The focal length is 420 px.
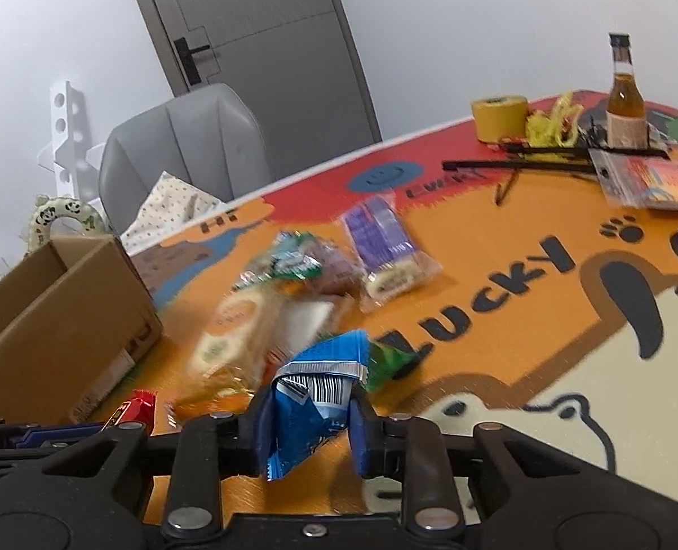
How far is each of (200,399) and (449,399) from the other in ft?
0.431

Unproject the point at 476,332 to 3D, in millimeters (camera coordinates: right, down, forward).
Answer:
(86, 35, 252)

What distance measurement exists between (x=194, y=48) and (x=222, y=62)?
14.8cm

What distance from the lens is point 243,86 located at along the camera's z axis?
5.863 ft

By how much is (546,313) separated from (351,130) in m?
1.961

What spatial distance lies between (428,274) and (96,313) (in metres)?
0.245

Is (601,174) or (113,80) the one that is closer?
(601,174)

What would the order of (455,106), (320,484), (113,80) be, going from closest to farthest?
(320,484)
(455,106)
(113,80)

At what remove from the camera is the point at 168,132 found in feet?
3.412

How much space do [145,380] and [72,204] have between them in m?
1.494

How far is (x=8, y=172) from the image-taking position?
152.0 centimetres

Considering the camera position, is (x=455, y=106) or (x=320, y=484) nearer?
(x=320, y=484)

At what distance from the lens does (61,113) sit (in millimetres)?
1474

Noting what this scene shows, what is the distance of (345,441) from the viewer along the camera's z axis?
0.696 ft

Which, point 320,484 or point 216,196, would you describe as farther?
point 216,196

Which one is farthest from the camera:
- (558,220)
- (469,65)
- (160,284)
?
(469,65)

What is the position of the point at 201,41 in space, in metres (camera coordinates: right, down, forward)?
(-0.602, -1.067, 1.627)

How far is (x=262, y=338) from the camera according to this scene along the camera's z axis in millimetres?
229

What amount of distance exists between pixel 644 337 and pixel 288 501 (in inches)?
8.83

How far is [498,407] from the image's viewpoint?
7.98 inches

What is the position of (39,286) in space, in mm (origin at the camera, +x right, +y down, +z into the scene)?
(-311, 8, 360)

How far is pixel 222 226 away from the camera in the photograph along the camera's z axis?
1.709 feet

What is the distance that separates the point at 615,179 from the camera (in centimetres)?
32.1
